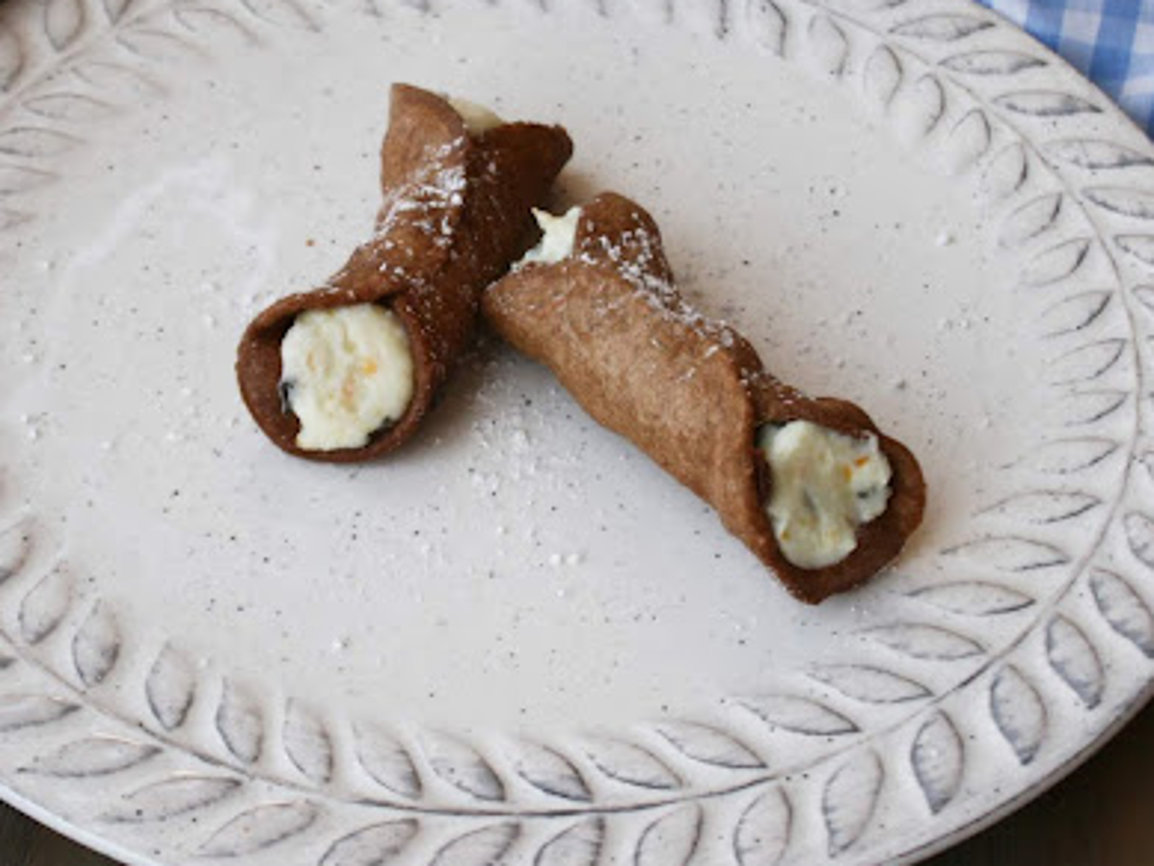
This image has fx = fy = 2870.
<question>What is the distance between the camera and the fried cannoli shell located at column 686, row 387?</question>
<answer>22 inches</answer>
